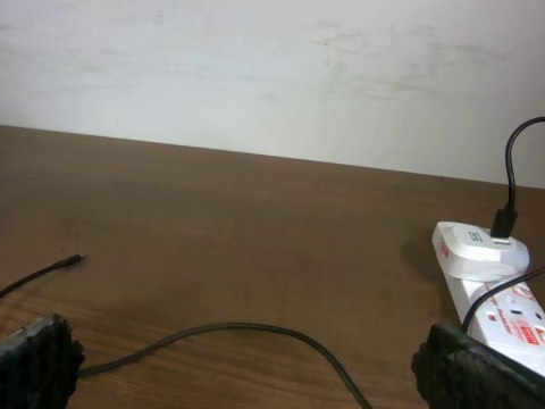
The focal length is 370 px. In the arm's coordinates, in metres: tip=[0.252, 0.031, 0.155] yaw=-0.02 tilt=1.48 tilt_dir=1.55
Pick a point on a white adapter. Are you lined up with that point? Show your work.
White adapter: at (512, 327)
Where the gripper would land, going straight down: below the picture
Error right in the picture ~ 0.209 m
Error up in the picture ~ 0.137 m
Picture right, in the arm's axes = (cos(yaw), sin(yaw)) = (cos(-0.02), sin(-0.02)) = (1.000, -0.020)
Picture up, in the arm's axes = (-sin(yaw), cos(yaw)) = (0.020, 1.000)
Move = error right * picture right + error up * picture up = 0.209 * (1.000, -0.020) + 0.137 * (0.020, 1.000) = (0.212, 0.133) m
New position = tip + move = (0.252, 0.031) + (0.212, 0.133) = (0.464, 0.164) m
Length of the move = sqrt(0.212**2 + 0.133**2) = 0.250 m
Lined up (within 0.02 m)? 0.250 >= 0.02, so no
